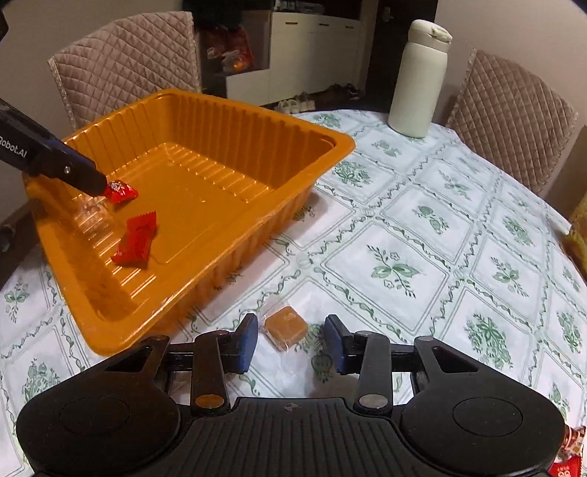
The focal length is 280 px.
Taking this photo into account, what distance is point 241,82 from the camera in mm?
1792

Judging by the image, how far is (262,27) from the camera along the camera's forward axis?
1611 mm

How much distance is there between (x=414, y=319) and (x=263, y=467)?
16.5 cm

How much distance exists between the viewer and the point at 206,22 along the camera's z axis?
4.834 ft

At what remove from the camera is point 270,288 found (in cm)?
18.8

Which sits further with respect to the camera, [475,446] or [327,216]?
[327,216]

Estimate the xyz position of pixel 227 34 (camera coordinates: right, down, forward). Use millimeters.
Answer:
(-486, -1549, 1650)

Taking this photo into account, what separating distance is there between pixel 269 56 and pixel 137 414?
2.255m

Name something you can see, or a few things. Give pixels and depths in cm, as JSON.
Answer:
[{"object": "orange tray", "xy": [217, 152], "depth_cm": 28.2}, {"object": "worktop", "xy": [423, 238], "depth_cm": 23.0}, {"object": "white bottle", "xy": [419, 78], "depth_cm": 32.0}, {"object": "brown caramel", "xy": [286, 326], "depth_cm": 16.0}]

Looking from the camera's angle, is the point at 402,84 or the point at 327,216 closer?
the point at 327,216

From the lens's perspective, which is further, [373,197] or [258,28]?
[258,28]

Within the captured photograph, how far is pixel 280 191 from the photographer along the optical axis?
155 millimetres

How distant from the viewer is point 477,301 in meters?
0.188

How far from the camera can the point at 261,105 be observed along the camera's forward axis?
2.053m

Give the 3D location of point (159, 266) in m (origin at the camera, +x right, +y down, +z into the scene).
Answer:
(-0.101, 0.020, 0.193)

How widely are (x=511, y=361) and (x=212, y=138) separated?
1.142 ft

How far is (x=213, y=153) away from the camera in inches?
11.27

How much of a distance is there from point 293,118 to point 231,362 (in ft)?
0.655
